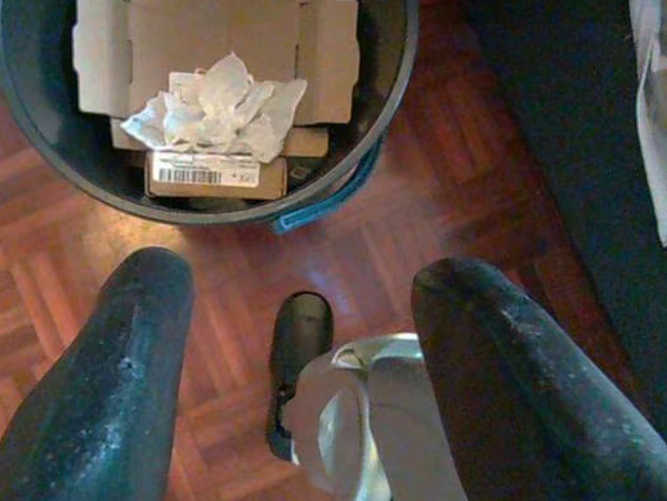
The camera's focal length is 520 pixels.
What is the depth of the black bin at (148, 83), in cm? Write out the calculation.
Actual size ≈ 28.9 cm
Endpoints: (0, 83), (406, 83)
Apparent size = 406 − 0 = 406 px
Distance = focal length × actual size ÷ apparent size = 520 × 28.9 ÷ 406 = 37.0 cm
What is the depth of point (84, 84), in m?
0.439
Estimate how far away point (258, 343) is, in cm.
64.2
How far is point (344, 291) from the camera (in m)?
0.643
